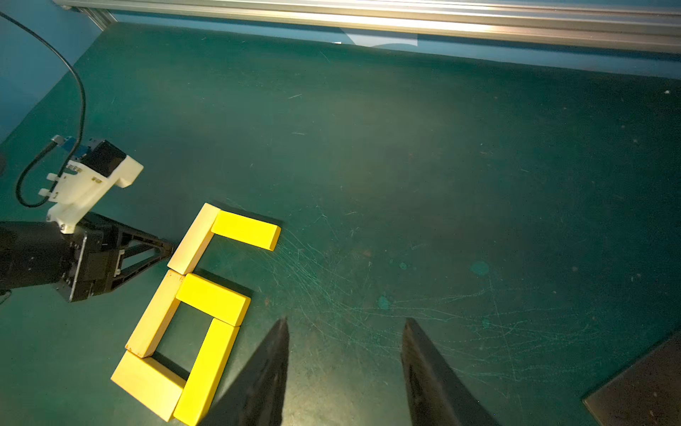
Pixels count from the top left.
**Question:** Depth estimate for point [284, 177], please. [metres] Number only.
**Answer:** 0.359

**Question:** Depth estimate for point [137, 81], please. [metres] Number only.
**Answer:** 0.503

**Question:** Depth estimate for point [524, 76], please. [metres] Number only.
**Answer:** 0.368

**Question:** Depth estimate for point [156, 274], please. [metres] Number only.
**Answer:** 0.332

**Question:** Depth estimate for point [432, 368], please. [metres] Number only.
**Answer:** 0.077

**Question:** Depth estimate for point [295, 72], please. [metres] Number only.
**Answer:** 0.441

